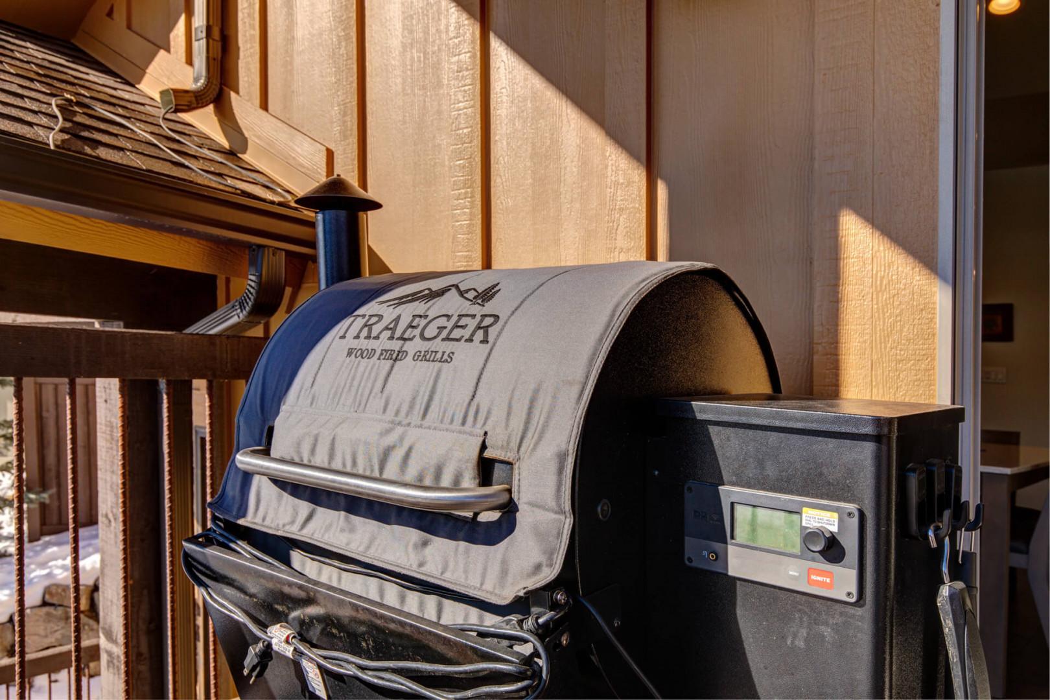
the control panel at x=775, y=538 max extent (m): 0.228
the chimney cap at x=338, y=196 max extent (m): 0.179
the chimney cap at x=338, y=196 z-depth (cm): 176.2
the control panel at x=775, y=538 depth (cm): 107.3
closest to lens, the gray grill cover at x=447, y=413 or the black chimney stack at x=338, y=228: gray grill cover
